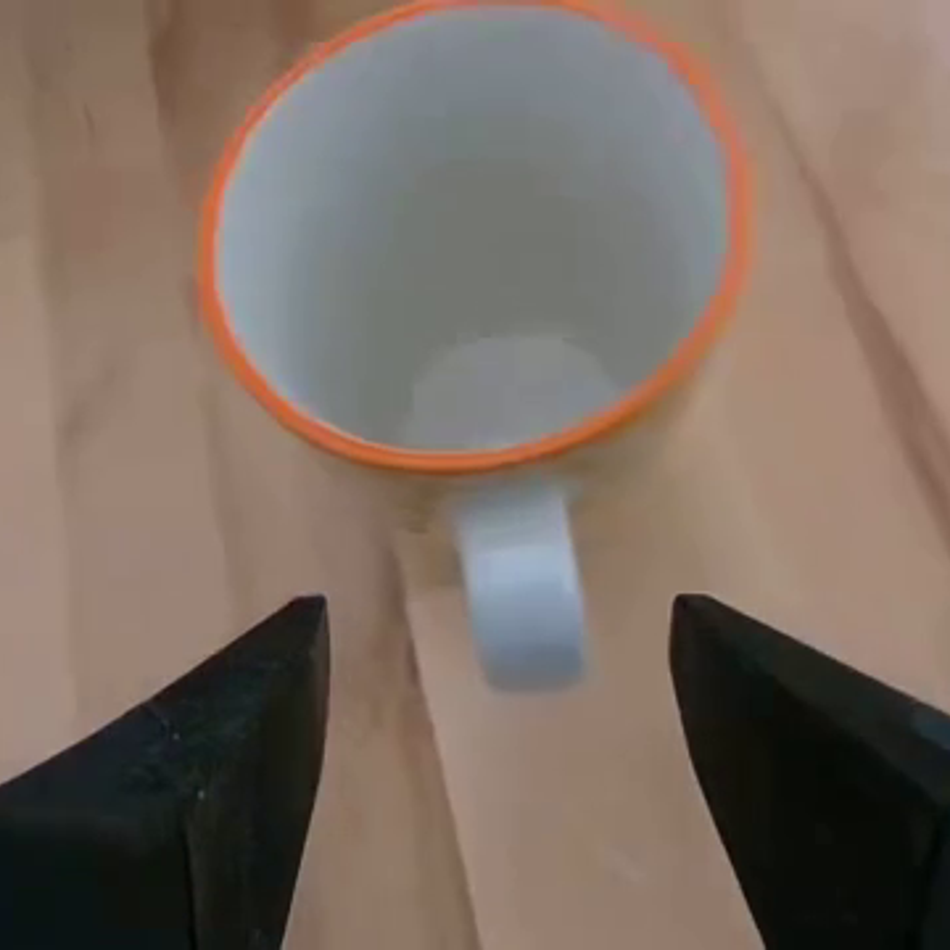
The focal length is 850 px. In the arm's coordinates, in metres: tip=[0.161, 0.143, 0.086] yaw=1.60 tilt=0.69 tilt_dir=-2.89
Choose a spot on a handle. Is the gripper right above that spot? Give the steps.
Handle: pixel (507, 515)
Where the gripper would land: (525, 639)
Gap right in the image: about -0.002 m
Gap up in the image: about 0.018 m
Image right, in the arm's axes = (cos(yaw), sin(yaw)) = (cos(1.60), sin(1.60)) = (-0.029, 1.000)
Image up, in the arm's axes = (-sin(yaw), cos(yaw)) = (-1.000, -0.029)
Move = gap right * image right + gap up * image up = -0.002 * (-0.029, 1.000) + 0.018 * (-1.000, -0.029) = (-0.018, -0.003) m
New position = tip + move = (0.161, 0.143) + (-0.018, -0.003) = (0.143, 0.140) m
Length of the move = sqrt((-0.018)^2 + (-0.003)^2) = 0.018 m
Lined up (within 0.02 m)? 0.018 < 0.02, so yes
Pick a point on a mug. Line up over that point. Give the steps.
Mug: pixel (473, 162)
Where the gripper would land: (525, 639)
Gap right in the image: about -0.007 m
Gap up in the image: about 0.091 m
Image right, in the arm's axes = (cos(yaw), sin(yaw)) = (cos(1.60), sin(1.60)) = (-0.029, 1.000)
Image up, in the arm's axes = (-sin(yaw), cos(yaw)) = (-1.000, -0.029)
Move = gap right * image right + gap up * image up = -0.007 * (-0.029, 1.000) + 0.091 * (-1.000, -0.029) = (-0.091, -0.010) m
New position = tip + move = (0.161, 0.143) + (-0.091, -0.010) = (0.070, 0.133) m
Length of the move = sqrt((-0.091)^2 + (-0.010)^2) = 0.092 m
Lined up to begin with (within 0.02 m)? 0.092 >= 0.02, so no
